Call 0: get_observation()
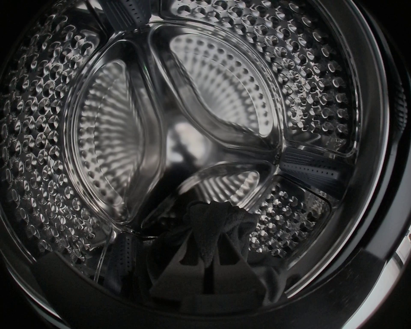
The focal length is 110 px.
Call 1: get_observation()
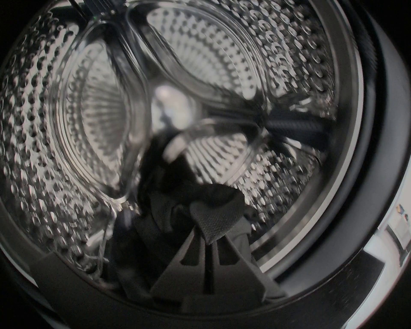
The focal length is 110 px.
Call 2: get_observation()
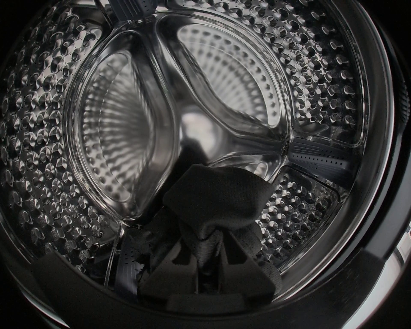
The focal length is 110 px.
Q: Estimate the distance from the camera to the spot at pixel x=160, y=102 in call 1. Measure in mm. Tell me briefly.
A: The depth is 167 mm.
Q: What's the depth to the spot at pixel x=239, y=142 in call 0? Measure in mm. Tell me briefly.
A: I'd say 224 mm.
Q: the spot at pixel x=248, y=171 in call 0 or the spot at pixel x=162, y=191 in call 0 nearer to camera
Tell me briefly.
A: The spot at pixel x=162, y=191 in call 0 sits closer.
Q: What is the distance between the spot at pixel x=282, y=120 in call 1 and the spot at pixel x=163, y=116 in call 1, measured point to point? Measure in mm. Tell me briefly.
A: approx 249 mm
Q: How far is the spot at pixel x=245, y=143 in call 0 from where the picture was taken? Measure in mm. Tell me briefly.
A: Its depth is about 230 mm.
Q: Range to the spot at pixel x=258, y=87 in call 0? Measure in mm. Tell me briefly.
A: It's about 205 mm away.
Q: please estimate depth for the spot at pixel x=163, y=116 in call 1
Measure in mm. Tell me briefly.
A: 179 mm or so.
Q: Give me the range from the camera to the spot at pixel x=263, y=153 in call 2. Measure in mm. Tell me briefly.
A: Looks like 250 mm.
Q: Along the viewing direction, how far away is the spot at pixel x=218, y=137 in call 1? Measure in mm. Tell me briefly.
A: Roughly 258 mm from the viewpoint.
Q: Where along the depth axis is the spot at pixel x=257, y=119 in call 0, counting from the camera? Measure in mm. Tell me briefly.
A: Depth: 235 mm.
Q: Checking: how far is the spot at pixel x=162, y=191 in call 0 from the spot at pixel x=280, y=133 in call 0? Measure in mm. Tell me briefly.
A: It comes to 315 mm.
